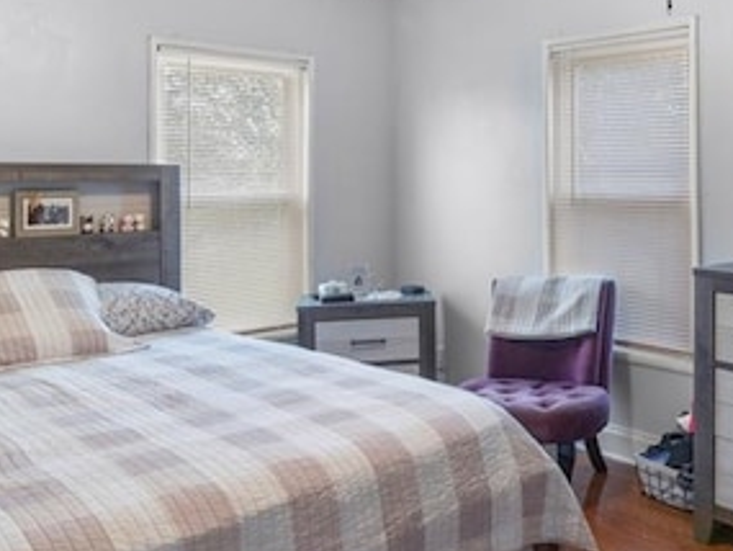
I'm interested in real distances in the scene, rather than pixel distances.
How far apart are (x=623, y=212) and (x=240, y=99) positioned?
1992 mm

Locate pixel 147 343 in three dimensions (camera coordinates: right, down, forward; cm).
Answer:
(-77, 25, 325)

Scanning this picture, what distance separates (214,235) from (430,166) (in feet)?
3.94

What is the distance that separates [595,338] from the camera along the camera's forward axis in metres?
3.56

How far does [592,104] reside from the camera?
3792 millimetres

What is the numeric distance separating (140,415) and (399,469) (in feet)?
2.42

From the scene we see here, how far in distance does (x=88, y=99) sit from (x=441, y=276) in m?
1.93

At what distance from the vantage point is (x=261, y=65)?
4.34 meters

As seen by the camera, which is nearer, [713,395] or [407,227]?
[713,395]

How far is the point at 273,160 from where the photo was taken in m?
4.46

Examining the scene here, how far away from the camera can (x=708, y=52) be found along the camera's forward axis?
127 inches

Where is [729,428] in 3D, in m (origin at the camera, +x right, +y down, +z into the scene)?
(1.27, 0.54, 2.73)

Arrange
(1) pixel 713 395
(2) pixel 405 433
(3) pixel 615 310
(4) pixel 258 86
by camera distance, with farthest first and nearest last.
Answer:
(4) pixel 258 86, (3) pixel 615 310, (1) pixel 713 395, (2) pixel 405 433

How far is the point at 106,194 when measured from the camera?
153 inches

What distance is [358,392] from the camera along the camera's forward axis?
91.7 inches

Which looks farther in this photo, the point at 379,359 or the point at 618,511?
the point at 379,359

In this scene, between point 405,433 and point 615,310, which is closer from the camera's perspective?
point 405,433

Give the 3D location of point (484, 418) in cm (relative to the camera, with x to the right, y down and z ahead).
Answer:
(31, 37, 212)

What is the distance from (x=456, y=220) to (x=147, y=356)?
200 centimetres

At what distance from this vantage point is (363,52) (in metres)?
4.67

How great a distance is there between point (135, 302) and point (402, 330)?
1251 mm

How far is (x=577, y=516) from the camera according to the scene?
7.15ft

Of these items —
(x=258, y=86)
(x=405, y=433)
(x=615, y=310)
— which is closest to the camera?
(x=405, y=433)
